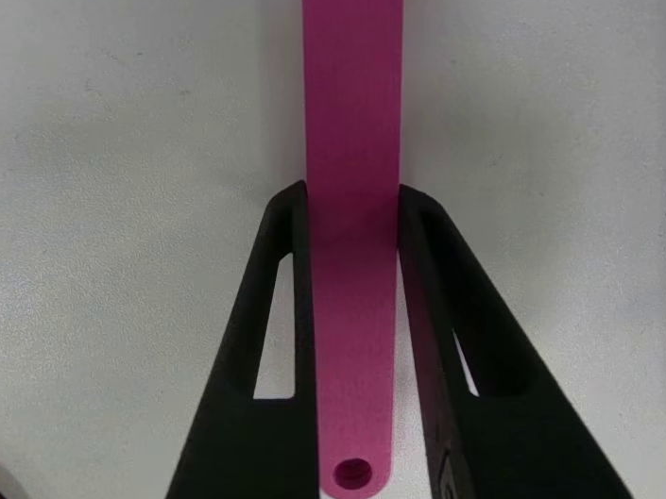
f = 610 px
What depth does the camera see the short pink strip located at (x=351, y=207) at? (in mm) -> About 112 mm.
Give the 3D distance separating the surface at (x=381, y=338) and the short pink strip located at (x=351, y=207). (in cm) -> Just about 2.8 cm.
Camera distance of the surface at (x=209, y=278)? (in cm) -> 13.0 cm or so.
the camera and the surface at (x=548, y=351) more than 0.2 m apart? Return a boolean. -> false
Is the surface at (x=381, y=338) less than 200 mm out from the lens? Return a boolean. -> true
